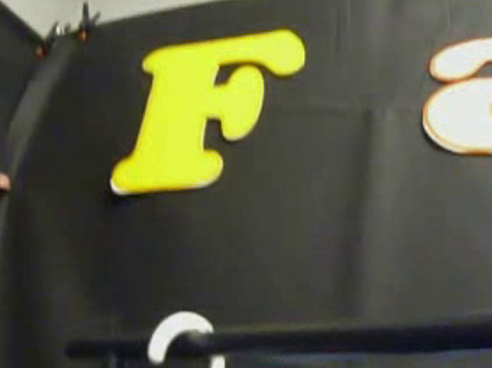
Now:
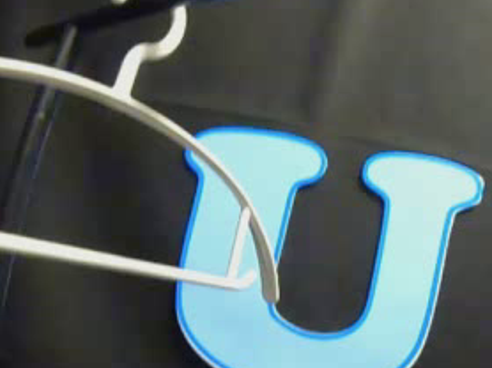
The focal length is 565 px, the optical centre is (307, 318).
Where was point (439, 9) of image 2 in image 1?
[455, 215]
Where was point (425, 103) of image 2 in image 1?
[457, 320]
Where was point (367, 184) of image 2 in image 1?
out of view
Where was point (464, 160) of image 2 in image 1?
out of view
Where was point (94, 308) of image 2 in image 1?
out of view
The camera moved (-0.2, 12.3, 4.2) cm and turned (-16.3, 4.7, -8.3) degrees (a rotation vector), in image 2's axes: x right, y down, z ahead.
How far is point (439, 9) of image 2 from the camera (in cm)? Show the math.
In image 1: (455, 215)
Lens distortion: too large to triangulate
Estimated depth ≈ 59.0 cm
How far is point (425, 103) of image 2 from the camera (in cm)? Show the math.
In image 1: (457, 320)
Lens distortion: too large to triangulate
Estimated depth ≈ 59.1 cm
